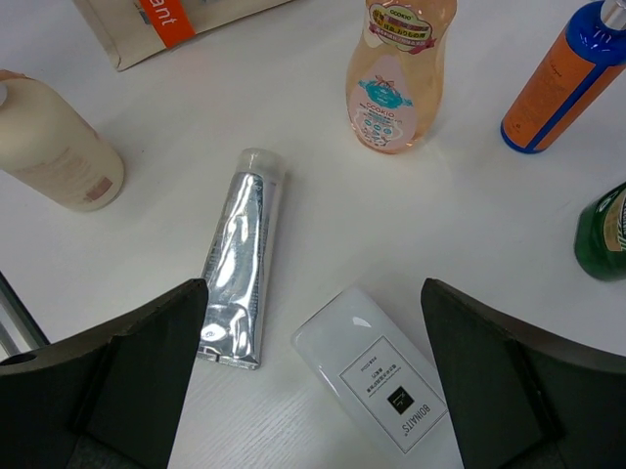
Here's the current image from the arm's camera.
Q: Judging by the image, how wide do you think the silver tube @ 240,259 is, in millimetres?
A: about 59 millimetres
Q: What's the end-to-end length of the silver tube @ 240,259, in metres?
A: about 0.198 metres
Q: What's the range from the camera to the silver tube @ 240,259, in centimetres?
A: about 34.6 centimetres
